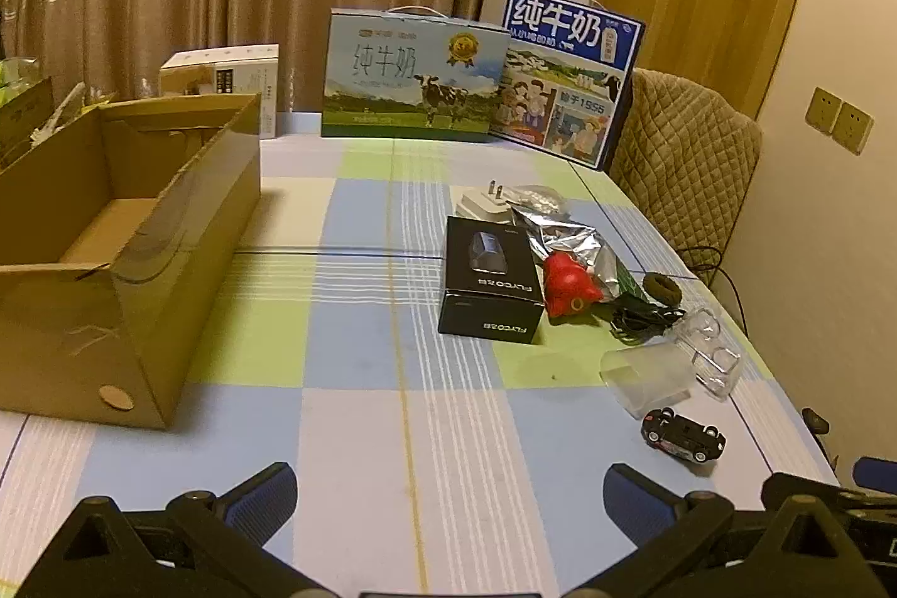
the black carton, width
80 millimeters.
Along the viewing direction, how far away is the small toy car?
320 millimeters.
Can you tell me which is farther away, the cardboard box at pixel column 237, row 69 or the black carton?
The cardboard box.
